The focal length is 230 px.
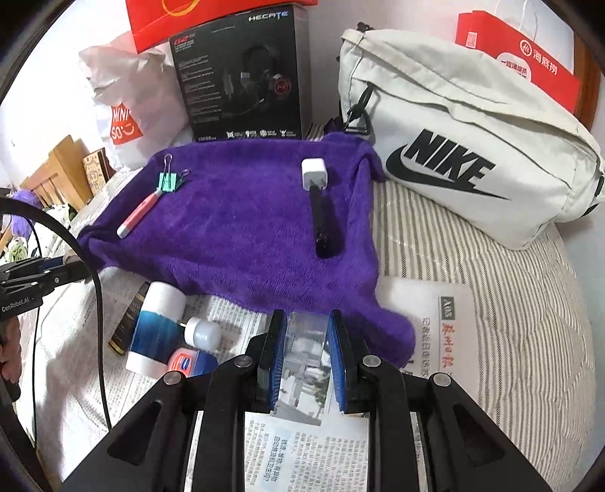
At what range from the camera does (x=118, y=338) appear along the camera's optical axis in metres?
0.152

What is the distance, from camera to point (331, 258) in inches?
7.91

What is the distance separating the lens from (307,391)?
5.54 inches

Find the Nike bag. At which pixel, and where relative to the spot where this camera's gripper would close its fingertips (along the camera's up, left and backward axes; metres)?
(473, 151), offset (0.138, -0.158, -0.035)

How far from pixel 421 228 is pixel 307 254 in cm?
12.6

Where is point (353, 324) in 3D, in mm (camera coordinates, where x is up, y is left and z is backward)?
(-42, -29, -140)

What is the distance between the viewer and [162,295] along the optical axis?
153mm

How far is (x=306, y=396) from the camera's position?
0.139 meters

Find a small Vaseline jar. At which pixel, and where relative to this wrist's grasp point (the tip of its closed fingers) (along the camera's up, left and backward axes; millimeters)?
[189,361], offset (-36, 83, -6)

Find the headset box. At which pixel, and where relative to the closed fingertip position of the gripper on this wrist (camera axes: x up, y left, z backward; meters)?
(246, 72), offset (0.312, 0.092, -0.127)

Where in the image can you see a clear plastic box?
[307, 341]

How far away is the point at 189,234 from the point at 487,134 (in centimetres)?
32.6

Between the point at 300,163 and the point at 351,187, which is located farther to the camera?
the point at 300,163

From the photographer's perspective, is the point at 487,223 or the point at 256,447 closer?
the point at 256,447

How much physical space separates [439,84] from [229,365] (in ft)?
0.995

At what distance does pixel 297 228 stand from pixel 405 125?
15.7 cm

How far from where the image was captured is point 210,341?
147 millimetres

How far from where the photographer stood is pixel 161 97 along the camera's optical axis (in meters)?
0.265

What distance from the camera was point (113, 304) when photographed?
0.604 ft

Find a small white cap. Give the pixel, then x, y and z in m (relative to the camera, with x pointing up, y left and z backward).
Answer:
[202, 333], at (-0.054, 0.074, -0.147)

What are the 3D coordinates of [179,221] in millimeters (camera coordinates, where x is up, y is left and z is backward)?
(43, 152, -243)

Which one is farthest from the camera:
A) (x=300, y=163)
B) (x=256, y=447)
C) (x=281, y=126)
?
(x=281, y=126)

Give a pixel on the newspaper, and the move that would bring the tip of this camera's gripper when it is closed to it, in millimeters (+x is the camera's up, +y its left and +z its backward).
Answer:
(306, 454), offset (-92, 2, 18)
